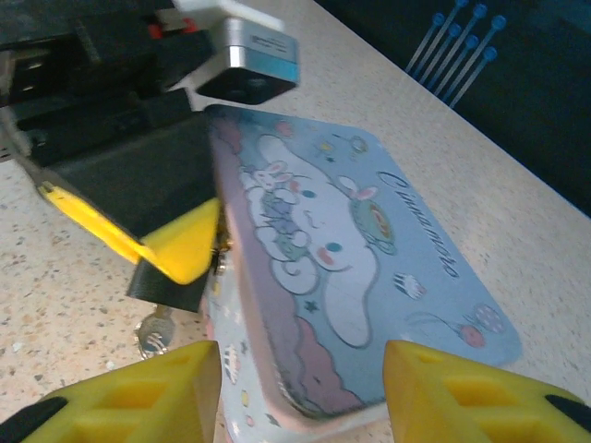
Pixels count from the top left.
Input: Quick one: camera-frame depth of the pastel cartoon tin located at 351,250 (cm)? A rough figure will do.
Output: 17 cm
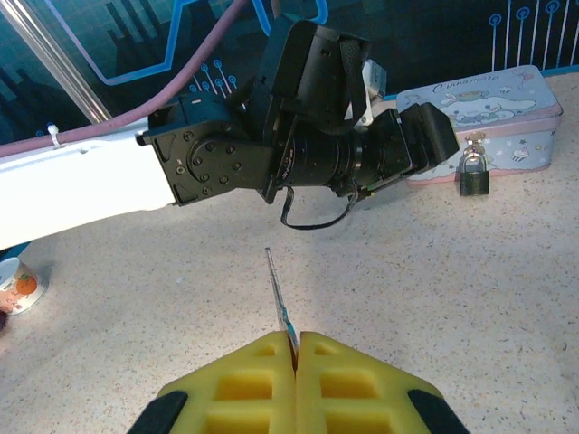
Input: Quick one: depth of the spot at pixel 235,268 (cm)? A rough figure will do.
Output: 48 cm
